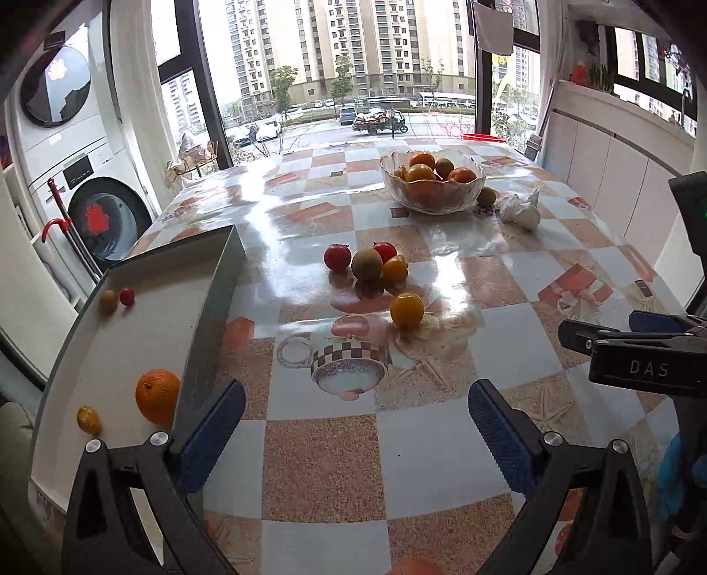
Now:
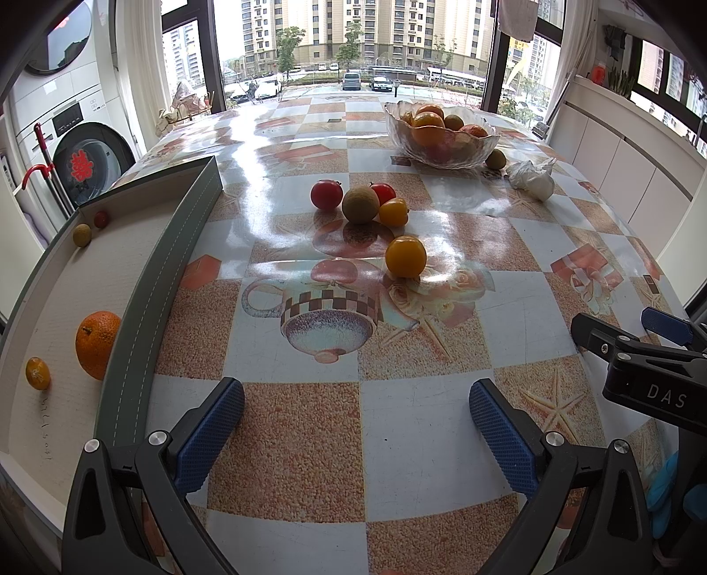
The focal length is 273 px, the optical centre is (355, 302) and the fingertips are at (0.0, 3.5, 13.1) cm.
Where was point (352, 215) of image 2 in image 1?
[360, 275]
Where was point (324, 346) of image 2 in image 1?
[346, 388]
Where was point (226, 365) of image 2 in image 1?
[269, 407]
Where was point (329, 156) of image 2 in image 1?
[336, 215]
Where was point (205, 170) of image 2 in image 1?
[229, 240]
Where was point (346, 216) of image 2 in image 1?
[355, 276]
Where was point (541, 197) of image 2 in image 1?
[529, 227]
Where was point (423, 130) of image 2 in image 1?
[415, 184]
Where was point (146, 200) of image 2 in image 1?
[174, 263]
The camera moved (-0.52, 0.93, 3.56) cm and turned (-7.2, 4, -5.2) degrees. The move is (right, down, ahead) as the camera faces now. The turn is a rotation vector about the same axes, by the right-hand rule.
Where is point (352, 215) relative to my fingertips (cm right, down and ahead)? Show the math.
In image 1: (360, 275)
Lens distortion: too large to triangulate
Depth ≈ 17.1 cm
Right of the camera ≈ -0.2 cm
Down from the camera ≈ -5.6 cm
From the fingertips = (right, down, depth) - fingertips = (-0.2, -5.6, 17.1) - (0.0, 3.5, 13.1) = (-0.2, -9.1, 4.0) cm
Would the fingertips close on that exact spot? no
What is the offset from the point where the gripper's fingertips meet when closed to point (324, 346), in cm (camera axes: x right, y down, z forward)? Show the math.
In image 1: (346, 388)
Lens distortion: small
Without the rotation = (346, 388) rotated by (7.2, -4, 5.2) degrees = (321, 350)
Parallax in y = 350 - 346 = 4 px, too small to triangulate
Depth ≈ 12.7 cm
Right of the camera = (x - centre x) · depth / focal length = (324 - 355) · 12.7 / 273 = -1.4 cm
Down from the camera = (y - centre y) · depth / focal length = (346 - 302) · 12.7 / 273 = 2.0 cm
From the fingertips = (right, down, depth) - fingertips = (-1.4, 2.0, 12.7) - (0.0, 3.5, 13.1) = (-1.4, -1.5, -0.4) cm
Would the fingertips close on that exact spot? maybe
